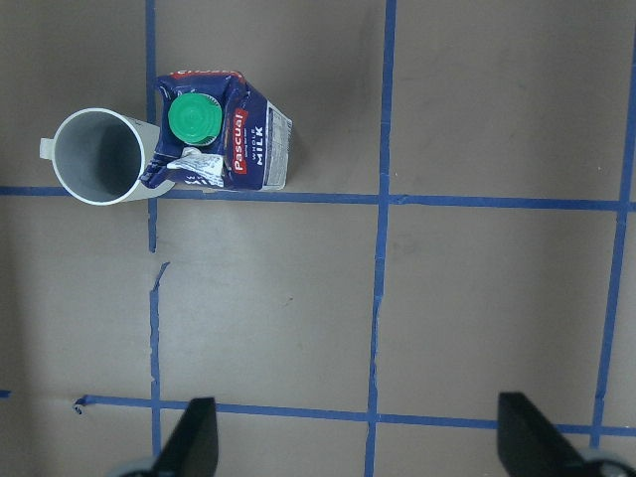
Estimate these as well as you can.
With respect to the fingers, the handle is located on the left.
The gripper's remaining advance to be level with the handle is 26.0 centimetres.
